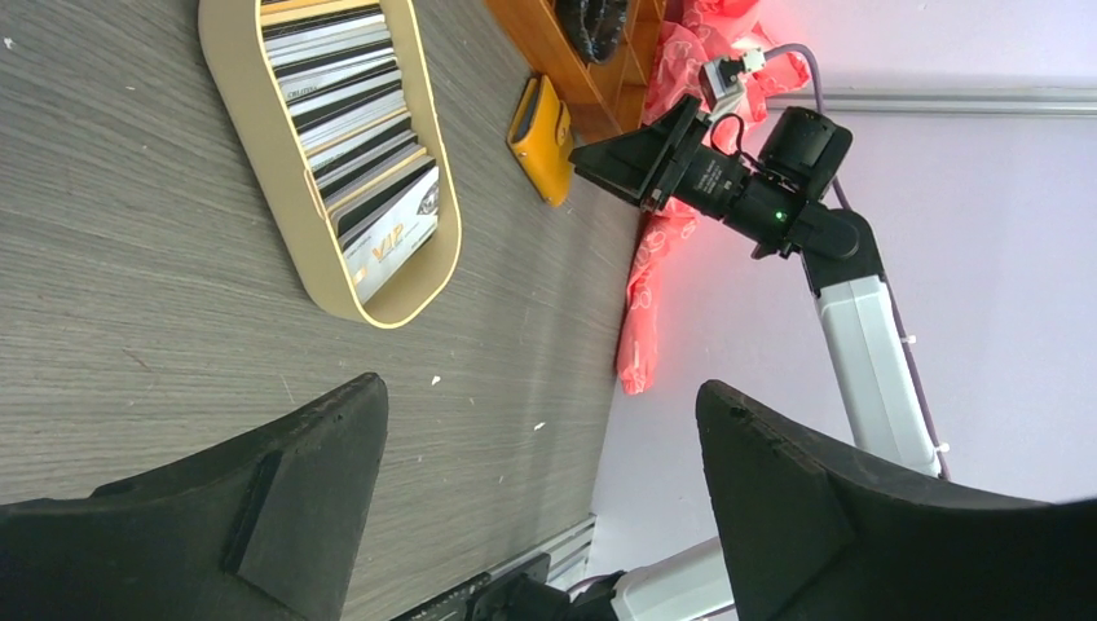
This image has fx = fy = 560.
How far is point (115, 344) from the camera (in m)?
0.23
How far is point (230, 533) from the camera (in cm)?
7.5
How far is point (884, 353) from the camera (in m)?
0.46
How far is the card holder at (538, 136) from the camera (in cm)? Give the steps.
Actual size ≈ 10.3 cm
Opposite edges: (540, 76), (540, 194)
Apparent size = 194 - 76 = 118 px
Distance = focal length * actual size / apparent size = 560 * 10.3 / 118 = 48.9 cm
